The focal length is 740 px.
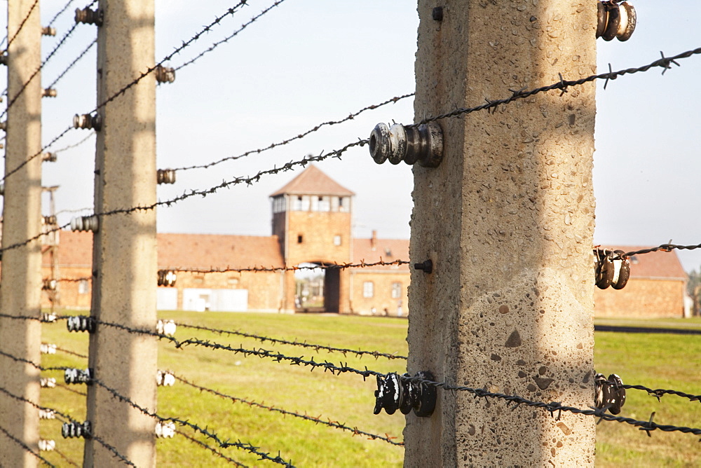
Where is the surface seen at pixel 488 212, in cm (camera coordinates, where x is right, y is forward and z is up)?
(27, 147, 4)

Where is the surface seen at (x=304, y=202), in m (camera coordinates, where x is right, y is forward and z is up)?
(-2.72, 43.91, 1.85)

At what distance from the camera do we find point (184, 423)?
8.93 ft

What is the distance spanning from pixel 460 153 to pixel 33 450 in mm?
5033

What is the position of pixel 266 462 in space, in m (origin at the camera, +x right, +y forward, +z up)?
(-0.90, 7.91, -2.44)

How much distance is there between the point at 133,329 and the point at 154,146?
0.84 m

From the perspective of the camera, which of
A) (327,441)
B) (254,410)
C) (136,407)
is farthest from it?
(254,410)

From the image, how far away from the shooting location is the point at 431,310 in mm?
1623

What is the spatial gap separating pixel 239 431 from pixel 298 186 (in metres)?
34.9

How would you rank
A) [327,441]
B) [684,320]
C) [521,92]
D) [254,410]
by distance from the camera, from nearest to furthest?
[521,92], [327,441], [254,410], [684,320]

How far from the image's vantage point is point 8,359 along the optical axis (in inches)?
223

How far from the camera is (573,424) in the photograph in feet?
4.87

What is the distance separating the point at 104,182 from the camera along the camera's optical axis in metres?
3.36

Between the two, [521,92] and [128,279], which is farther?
[128,279]

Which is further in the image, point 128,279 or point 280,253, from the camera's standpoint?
point 280,253

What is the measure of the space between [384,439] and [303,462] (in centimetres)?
579

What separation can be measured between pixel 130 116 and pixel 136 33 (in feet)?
1.26

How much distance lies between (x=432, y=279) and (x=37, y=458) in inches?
188

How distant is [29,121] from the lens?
584 centimetres

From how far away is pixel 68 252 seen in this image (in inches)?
1619

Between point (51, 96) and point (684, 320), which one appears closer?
point (51, 96)

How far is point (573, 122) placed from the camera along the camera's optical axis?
1512 millimetres

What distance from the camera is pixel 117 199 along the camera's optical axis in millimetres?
3365
